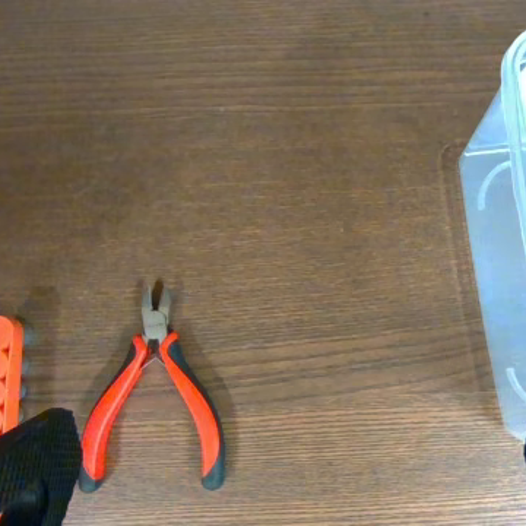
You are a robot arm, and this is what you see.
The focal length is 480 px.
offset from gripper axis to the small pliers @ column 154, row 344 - Left: 83 mm, then down: 80 mm.
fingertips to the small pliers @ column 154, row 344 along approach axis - 141 mm.
